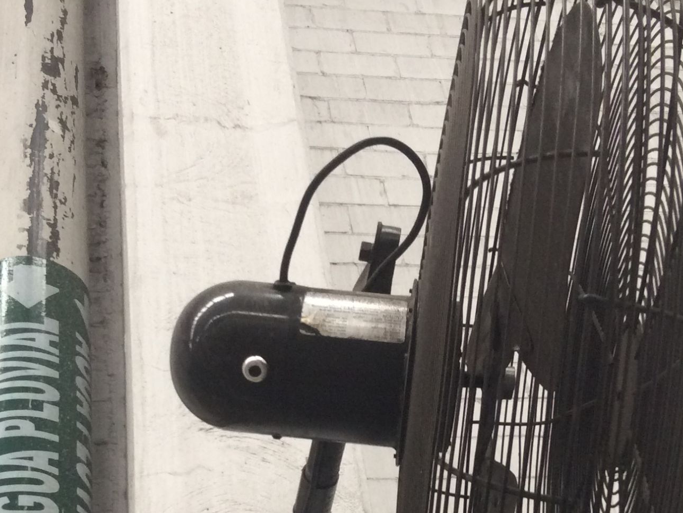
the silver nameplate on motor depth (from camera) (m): 1.15
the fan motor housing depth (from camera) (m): 1.15
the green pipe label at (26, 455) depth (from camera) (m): 1.65
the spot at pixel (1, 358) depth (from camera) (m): 1.70
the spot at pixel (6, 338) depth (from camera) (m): 1.72
